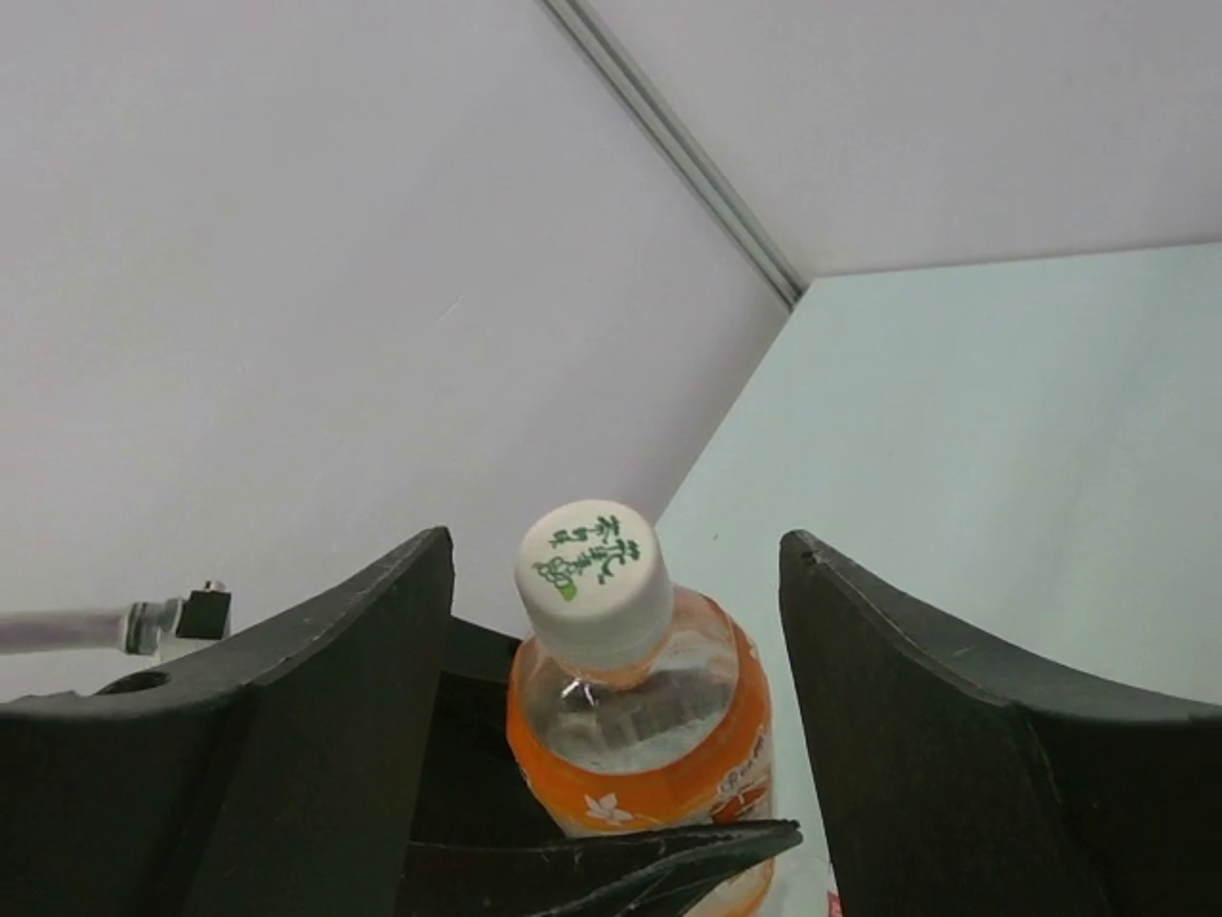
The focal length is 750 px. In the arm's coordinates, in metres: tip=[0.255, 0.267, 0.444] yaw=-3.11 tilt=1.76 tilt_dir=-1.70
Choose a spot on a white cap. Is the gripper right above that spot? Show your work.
White cap: pixel (596, 591)
Going straight down, the gripper lands at: (635, 565)
Offset right in the picture ≈ -0.008 m
Offset up in the picture ≈ -0.003 m
Picture right, in the arm's axes = (cos(yaw), sin(yaw)) = (cos(-3.11), sin(-3.11)) = (-1.000, -0.032)
Picture up, in the arm's axes = (-sin(yaw), cos(yaw)) = (0.032, -1.000)
Move = offset right × picture right + offset up × picture up = -0.008 × (-1.000, -0.032) + (-0.003) × (0.032, -1.000) = (0.008, 0.003) m
Goal = tip + move = (0.255, 0.267) + (0.008, 0.003) = (0.263, 0.270) m
Length of the move = √(0.008² + 0.003²) = 0.009 m
Lined up (within 0.02 m)? 0.009 < 0.02, so yes
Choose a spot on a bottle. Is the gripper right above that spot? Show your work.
Bottle: pixel (638, 730)
Going straight down, the gripper lands at: (635, 565)
Offset right in the picture ≈ -0.031 m
Offset up in the picture ≈ -0.005 m
Picture right, in the arm's axes = (cos(yaw), sin(yaw)) = (cos(-3.11), sin(-3.11)) = (-1.000, -0.032)
Picture up, in the arm's axes = (-sin(yaw), cos(yaw)) = (0.032, -1.000)
Move = offset right × picture right + offset up × picture up = -0.031 × (-1.000, -0.032) + (-0.005) × (0.032, -1.000) = (0.031, 0.006) m
Goal = tip + move = (0.255, 0.267) + (0.031, 0.006) = (0.286, 0.273) m
Length of the move = √(0.031² + 0.006²) = 0.032 m
Lined up (within 0.02 m)? 0.032 ≥ 0.02, so no
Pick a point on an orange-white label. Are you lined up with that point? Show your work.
Orange-white label: pixel (718, 784)
Going straight down, the gripper lands at: (635, 565)
Offset right in the picture ≈ -0.030 m (measured parallel to the ground, though from here the point appears right of the landing spot)
Offset up in the picture ≈ -0.006 m
Picture right, in the arm's axes = (cos(yaw), sin(yaw)) = (cos(-3.11), sin(-3.11)) = (-1.000, -0.032)
Picture up, in the arm's axes = (-sin(yaw), cos(yaw)) = (0.032, -1.000)
Move = offset right × picture right + offset up × picture up = -0.030 × (-1.000, -0.032) + (-0.006) × (0.032, -1.000) = (0.030, 0.007) m
Goal = tip + move = (0.255, 0.267) + (0.030, 0.007) = (0.285, 0.274) m
Length of the move = √(0.030² + 0.007²) = 0.031 m
Lined up (within 0.02 m)? 0.031 ≥ 0.02, so no
